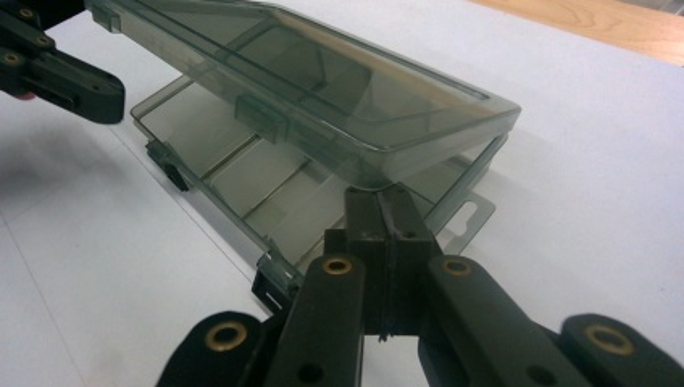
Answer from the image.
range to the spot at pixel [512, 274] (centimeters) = 18
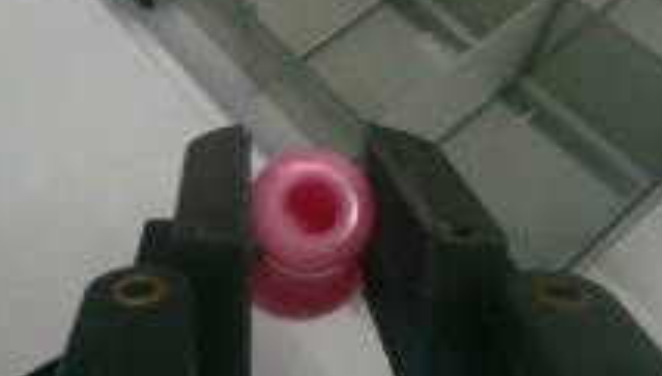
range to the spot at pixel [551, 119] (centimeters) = 20
